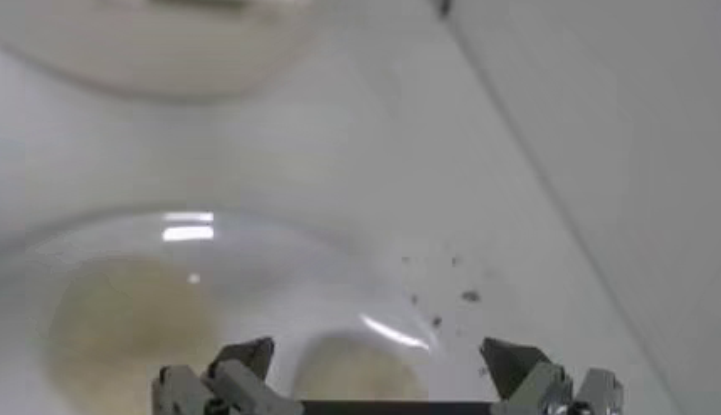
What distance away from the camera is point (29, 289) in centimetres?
26.2

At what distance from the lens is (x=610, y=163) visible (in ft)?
1.572

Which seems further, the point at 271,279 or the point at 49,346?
the point at 271,279

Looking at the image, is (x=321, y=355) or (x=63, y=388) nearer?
(x=63, y=388)

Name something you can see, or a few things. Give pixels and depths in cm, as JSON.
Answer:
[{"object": "baozi", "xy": [352, 370], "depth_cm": 32.7}]

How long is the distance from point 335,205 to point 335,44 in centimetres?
17.8

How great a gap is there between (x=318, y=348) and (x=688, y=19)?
0.360m

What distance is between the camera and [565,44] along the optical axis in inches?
19.87

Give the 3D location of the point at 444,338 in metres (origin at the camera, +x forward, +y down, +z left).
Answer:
(0.386, 0.091, -0.058)

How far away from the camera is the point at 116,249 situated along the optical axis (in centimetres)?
29.1

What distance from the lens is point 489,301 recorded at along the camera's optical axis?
42.2cm

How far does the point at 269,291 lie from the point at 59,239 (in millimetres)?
119

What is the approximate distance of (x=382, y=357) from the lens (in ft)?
1.111

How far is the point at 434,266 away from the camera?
1.369 feet

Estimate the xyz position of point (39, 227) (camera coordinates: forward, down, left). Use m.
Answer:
(0.301, 0.011, 0.176)

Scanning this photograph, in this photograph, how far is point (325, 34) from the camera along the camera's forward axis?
50.7 centimetres

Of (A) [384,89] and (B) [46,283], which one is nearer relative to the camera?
(B) [46,283]
